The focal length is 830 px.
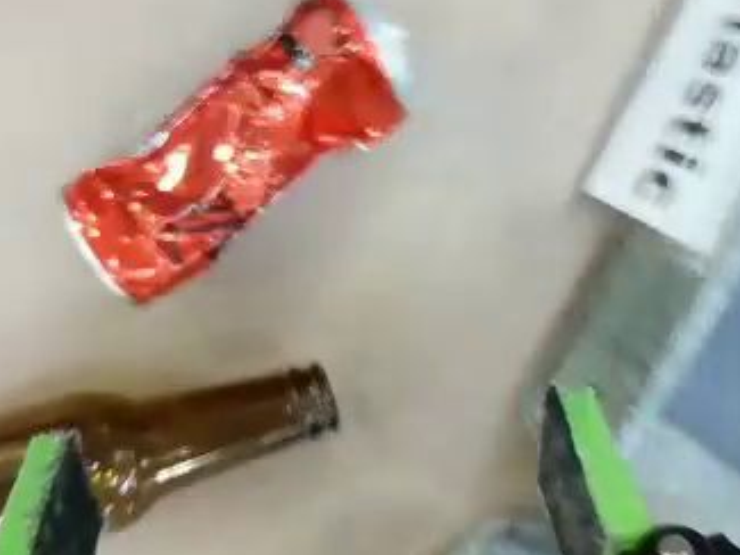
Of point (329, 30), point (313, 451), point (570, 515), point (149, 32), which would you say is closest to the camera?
point (570, 515)

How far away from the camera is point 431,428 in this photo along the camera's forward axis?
32.6 cm

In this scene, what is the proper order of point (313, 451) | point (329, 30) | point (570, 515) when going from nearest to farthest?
point (570, 515) → point (329, 30) → point (313, 451)

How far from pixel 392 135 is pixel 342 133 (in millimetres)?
40

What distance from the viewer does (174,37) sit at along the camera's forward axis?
293mm

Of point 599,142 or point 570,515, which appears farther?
point 599,142

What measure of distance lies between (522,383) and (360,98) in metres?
0.134

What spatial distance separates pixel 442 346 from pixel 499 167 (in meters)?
0.073

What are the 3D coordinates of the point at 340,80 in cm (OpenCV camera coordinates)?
(-0.9, -6.3, 25.8)

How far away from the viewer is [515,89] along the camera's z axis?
0.307 m

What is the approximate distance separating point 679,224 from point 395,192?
0.349ft

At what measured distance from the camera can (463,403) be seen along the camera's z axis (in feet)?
1.069

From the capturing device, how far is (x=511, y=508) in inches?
13.22

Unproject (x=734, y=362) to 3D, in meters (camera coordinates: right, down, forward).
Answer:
(0.155, 0.038, 0.327)

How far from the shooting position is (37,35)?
0.288m

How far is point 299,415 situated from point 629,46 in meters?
0.190

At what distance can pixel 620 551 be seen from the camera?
0.105m

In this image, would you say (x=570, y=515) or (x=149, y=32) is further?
(x=149, y=32)

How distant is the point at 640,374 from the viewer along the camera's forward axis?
9.85 inches

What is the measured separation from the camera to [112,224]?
256 mm

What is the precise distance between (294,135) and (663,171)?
128 mm

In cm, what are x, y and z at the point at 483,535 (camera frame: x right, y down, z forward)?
(4.8, 10.6, 32.8)
